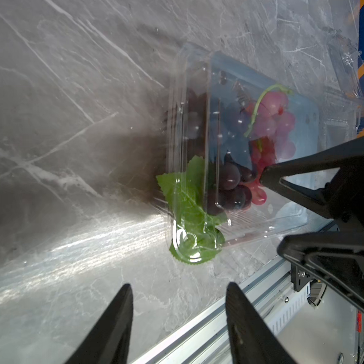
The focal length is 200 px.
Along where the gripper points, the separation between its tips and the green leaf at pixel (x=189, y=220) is 0.05 m.
